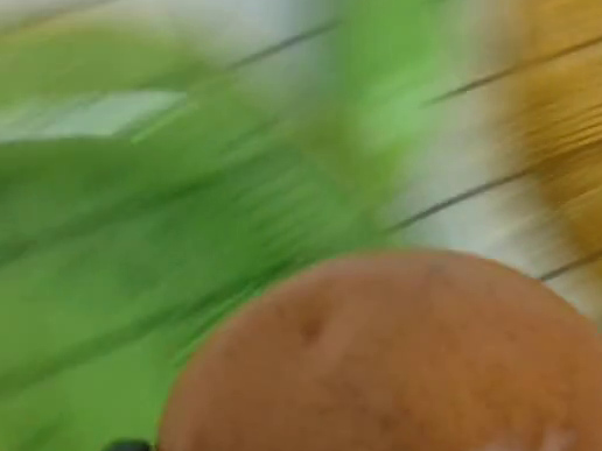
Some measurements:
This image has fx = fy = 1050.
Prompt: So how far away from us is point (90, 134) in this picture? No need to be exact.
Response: 35 cm

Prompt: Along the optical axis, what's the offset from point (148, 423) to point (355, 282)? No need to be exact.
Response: -23 cm

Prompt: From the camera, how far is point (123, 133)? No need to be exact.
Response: 35 cm

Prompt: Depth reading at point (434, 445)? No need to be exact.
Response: 10 cm

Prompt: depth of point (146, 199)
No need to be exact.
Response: 36 cm

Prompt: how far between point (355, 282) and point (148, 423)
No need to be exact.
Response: 24 cm

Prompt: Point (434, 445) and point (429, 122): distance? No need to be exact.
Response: 30 cm

